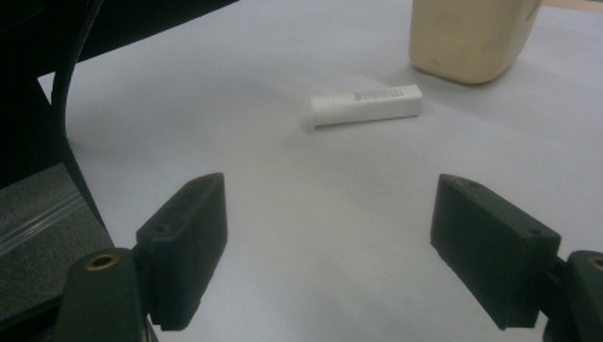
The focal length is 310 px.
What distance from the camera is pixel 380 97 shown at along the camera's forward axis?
24.6cm

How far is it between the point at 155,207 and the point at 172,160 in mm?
49

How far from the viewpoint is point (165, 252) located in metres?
0.066

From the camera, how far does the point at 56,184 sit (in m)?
1.323

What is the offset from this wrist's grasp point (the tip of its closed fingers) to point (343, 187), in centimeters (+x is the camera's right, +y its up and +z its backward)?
(2.1, -0.5, -10.2)

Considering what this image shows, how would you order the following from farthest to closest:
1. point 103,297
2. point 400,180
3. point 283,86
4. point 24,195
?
point 24,195
point 283,86
point 400,180
point 103,297

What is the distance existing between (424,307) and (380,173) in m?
0.093

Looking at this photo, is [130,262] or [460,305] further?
[460,305]

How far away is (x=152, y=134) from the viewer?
288mm

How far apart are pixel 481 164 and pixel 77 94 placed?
425 millimetres

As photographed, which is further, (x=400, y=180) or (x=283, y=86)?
(x=283, y=86)

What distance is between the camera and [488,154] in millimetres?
218

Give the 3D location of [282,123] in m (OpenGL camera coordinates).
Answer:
(-0.017, 0.042, -0.275)

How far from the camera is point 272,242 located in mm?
191

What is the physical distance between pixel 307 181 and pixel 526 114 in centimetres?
18.1

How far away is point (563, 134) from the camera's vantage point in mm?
221

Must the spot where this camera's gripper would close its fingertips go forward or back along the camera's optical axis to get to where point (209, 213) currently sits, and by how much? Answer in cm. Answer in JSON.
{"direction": "back", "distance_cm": 2.6}

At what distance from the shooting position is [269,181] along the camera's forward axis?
0.228 meters

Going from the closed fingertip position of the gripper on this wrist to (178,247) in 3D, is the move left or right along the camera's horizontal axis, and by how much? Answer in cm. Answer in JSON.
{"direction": "left", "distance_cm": 3.6}

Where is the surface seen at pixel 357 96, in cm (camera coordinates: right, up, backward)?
(4.6, 6.0, -24.8)

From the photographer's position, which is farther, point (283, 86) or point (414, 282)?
point (283, 86)

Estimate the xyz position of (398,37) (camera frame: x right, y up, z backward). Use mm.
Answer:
(115, 156, -360)

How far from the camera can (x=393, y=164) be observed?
223mm

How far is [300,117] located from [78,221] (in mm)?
1243

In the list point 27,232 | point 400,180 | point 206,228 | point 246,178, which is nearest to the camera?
point 206,228

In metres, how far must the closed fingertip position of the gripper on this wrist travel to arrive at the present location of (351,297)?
0.080
